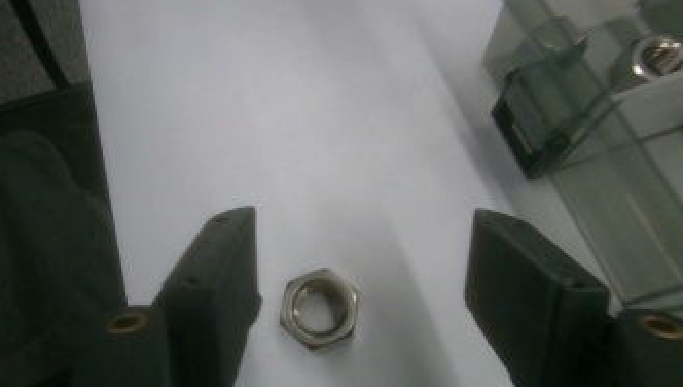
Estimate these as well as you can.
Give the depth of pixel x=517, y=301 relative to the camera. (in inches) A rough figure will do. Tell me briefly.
Approximately 3 inches.

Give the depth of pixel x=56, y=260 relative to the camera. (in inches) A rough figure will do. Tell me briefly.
Approximately 8 inches.

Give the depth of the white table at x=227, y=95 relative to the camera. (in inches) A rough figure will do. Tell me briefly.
Approximately 6 inches.

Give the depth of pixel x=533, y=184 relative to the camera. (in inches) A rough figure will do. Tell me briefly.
Approximately 6 inches.

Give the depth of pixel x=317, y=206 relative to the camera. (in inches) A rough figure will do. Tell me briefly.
Approximately 6 inches.

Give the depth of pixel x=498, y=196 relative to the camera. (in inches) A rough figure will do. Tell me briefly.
Approximately 6 inches.

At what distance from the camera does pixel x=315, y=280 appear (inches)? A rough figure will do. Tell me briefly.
About 5 inches from the camera.

